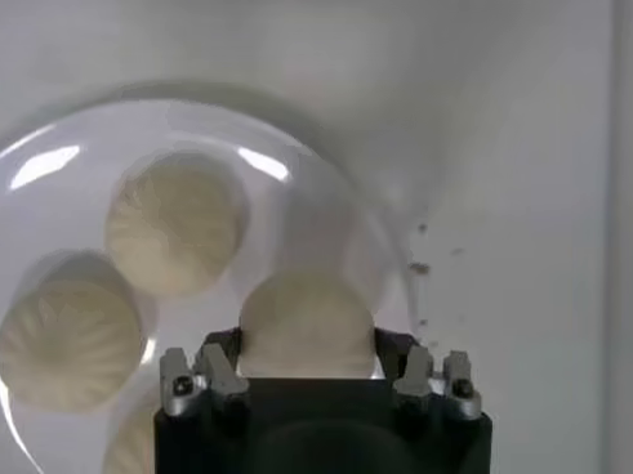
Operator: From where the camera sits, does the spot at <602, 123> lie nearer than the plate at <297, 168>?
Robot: No.
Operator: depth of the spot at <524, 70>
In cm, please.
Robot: 32.7 cm.
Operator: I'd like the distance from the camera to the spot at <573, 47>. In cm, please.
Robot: 33.4 cm.
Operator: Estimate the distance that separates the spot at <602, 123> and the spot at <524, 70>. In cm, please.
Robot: 7.5 cm.
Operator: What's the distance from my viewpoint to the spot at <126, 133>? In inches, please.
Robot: 9.9 in.
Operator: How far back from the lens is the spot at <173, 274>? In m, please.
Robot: 0.244 m.
